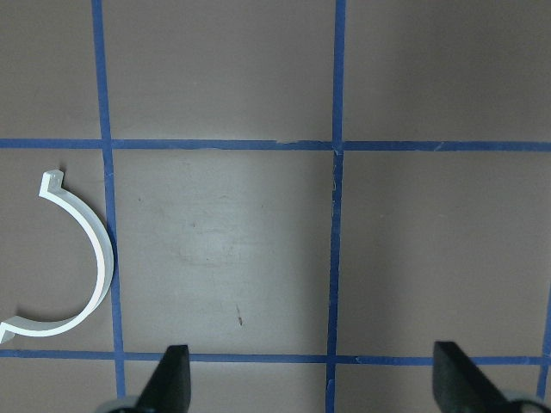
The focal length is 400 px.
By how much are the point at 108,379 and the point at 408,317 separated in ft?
1.143

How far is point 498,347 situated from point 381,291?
0.487 feet

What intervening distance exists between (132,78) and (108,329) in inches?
10.84

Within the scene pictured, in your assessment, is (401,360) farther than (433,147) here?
Yes

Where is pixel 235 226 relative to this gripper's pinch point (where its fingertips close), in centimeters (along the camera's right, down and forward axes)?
(-5.8, -3.8, 26.6)

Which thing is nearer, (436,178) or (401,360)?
(436,178)

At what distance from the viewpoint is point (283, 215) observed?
1.391 feet

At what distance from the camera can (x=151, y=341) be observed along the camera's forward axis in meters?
0.451

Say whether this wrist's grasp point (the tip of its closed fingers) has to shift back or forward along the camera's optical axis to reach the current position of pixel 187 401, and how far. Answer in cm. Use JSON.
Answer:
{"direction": "back", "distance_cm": 1.9}

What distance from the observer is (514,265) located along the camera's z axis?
0.430m

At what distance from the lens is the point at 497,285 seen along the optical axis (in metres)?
0.434

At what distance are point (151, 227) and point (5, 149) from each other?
172 mm

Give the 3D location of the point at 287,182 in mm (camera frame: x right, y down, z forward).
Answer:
(11, -27, 418)

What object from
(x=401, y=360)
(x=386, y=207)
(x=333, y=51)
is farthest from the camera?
(x=401, y=360)

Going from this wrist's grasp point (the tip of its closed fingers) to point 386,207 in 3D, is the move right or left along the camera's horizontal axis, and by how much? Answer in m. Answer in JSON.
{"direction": "right", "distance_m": 0.102}

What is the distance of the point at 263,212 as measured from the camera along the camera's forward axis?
424 mm

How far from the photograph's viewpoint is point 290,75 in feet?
1.311

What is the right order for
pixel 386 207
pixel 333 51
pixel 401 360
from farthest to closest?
pixel 401 360 → pixel 386 207 → pixel 333 51

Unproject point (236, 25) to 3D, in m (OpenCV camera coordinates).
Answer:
(-0.041, -0.180, 0.392)

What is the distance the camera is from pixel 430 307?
440 millimetres

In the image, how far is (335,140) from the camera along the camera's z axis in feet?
1.345

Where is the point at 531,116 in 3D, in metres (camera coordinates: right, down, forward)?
(0.257, -0.093, 0.403)

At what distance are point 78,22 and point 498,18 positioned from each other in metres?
0.412

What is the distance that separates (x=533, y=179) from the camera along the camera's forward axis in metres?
0.414

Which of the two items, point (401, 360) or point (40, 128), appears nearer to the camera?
point (40, 128)

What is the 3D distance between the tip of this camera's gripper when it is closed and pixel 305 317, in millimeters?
291

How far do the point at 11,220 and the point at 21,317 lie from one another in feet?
0.364
